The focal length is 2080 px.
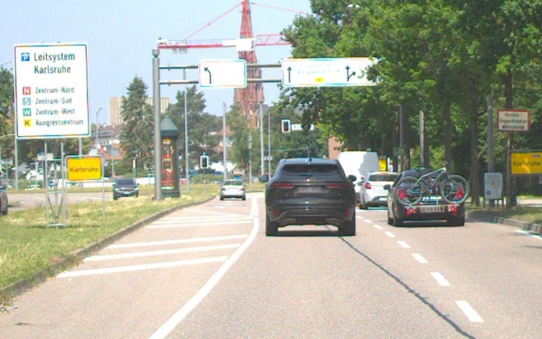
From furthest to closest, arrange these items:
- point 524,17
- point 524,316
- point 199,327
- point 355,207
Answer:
1. point 524,17
2. point 355,207
3. point 524,316
4. point 199,327

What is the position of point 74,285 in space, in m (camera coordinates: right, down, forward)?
(-2.36, 1.39, 25.13)

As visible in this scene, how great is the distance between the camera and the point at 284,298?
2311cm

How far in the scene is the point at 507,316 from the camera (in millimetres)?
20112

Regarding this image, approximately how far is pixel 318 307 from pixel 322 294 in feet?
6.82

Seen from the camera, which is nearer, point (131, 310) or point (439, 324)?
point (439, 324)

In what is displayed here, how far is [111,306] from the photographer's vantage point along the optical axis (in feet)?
71.4

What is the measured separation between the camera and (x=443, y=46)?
73225mm

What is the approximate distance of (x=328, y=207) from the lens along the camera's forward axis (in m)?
42.6

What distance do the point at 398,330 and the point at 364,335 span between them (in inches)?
20.0

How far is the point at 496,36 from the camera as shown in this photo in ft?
204

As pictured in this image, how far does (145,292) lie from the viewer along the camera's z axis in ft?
78.8

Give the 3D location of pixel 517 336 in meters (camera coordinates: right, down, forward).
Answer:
(2.14, 1.45, 17.99)

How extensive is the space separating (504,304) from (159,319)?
4.10 m

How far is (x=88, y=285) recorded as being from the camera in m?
25.1

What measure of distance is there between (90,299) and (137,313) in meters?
2.05

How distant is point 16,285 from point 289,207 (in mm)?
20660

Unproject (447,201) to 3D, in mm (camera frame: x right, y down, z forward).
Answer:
(4193, 748, 49302)

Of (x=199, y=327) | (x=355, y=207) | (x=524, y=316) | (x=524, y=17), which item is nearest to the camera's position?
(x=199, y=327)

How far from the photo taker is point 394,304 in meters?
22.1

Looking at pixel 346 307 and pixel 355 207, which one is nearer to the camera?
pixel 346 307

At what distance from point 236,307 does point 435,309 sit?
2.12 m

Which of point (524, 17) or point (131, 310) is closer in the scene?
point (131, 310)
